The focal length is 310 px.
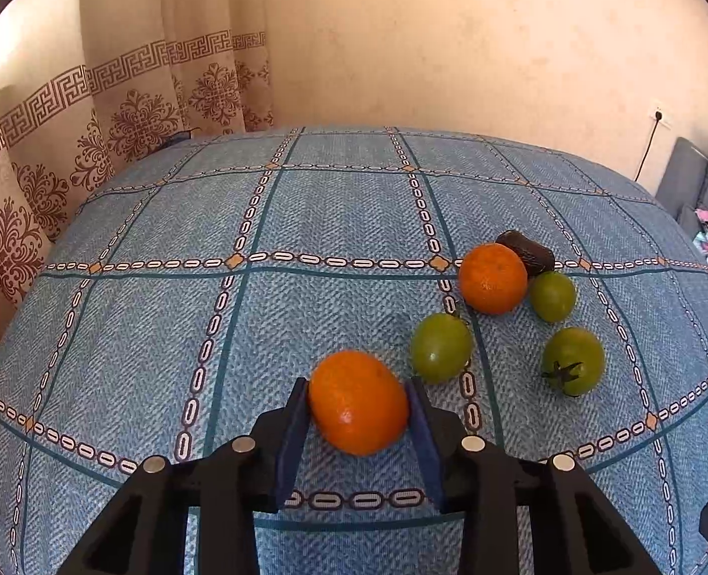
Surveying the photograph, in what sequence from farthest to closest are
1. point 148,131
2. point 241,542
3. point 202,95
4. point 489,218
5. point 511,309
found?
point 202,95 → point 148,131 → point 489,218 → point 511,309 → point 241,542

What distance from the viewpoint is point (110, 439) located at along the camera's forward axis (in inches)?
3.97

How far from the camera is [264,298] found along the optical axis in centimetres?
16.1

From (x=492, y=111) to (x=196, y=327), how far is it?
108.8cm

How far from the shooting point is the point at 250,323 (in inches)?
5.87

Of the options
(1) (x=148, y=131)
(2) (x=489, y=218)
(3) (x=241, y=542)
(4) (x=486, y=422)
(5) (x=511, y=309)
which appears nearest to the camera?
(3) (x=241, y=542)

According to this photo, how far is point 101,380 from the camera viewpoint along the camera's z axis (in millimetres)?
121

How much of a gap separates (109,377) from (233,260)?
10.5 centimetres

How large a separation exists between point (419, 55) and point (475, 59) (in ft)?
0.60

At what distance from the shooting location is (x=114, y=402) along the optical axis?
0.374ft

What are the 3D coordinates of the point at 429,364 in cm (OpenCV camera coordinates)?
(3.2, 3.3, 12.6)

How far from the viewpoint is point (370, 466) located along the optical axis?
0.11 meters

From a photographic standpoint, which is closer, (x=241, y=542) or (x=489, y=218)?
(x=241, y=542)

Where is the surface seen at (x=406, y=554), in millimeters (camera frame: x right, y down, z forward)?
(20, 100, 82)

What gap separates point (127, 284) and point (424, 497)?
213 mm

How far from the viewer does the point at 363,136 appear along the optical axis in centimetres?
34.6

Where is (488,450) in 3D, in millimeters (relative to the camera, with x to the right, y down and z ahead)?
(36, 42, 67)

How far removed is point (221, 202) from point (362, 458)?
21.2 cm

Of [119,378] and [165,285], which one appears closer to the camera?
[119,378]

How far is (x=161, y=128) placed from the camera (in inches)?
15.52

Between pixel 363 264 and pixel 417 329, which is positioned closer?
pixel 417 329

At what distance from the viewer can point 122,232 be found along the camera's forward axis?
20.8 cm

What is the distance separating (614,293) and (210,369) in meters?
0.27
